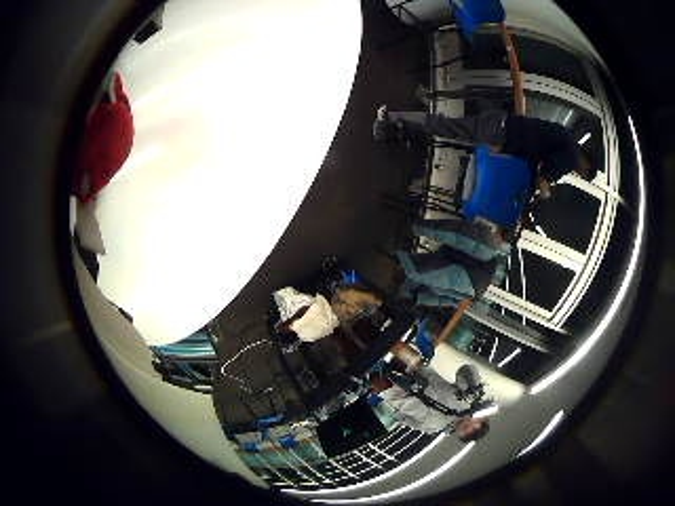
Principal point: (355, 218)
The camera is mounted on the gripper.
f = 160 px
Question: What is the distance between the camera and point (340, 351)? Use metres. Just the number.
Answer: 1.094

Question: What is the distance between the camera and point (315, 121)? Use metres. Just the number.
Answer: 0.202

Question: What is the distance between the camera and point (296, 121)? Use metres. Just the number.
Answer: 0.186

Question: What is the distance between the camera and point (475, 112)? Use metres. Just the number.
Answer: 1.446

